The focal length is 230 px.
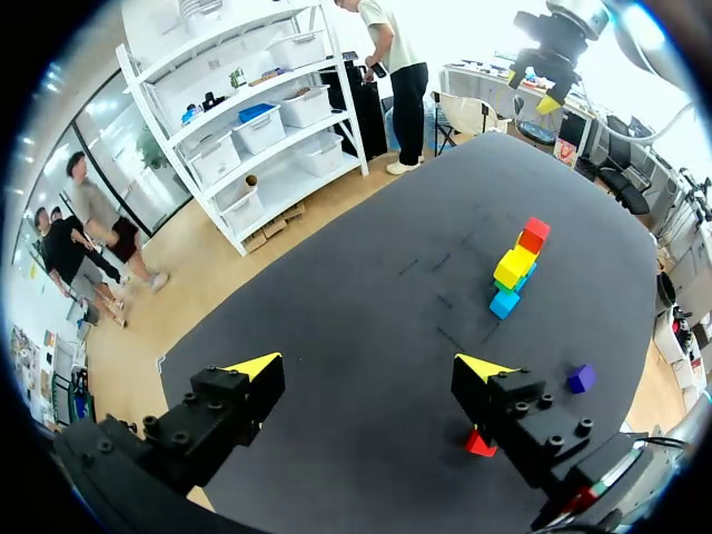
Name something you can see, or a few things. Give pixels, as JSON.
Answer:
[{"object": "loose red cube", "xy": [478, 444]}]

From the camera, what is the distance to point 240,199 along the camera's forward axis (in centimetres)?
123.2

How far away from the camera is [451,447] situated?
0.701ft

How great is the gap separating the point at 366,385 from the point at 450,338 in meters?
0.127

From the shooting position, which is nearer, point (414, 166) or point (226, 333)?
point (226, 333)

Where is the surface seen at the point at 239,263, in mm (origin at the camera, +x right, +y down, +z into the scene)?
(-881, -62, 1455)

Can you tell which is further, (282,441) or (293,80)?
(293,80)

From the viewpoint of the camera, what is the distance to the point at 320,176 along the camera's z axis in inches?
60.63

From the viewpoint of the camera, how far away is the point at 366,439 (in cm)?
23.8

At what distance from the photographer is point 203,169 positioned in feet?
3.165

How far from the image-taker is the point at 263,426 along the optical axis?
25.7 centimetres

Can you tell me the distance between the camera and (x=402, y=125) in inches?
52.52

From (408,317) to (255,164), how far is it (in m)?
1.295

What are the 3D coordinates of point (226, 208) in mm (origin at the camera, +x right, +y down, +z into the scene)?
(-882, -399, 1243)

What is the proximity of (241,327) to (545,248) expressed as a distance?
562 mm

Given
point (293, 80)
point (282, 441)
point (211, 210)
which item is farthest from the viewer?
point (293, 80)

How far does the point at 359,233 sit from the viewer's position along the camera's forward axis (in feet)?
1.396

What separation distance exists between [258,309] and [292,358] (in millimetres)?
113
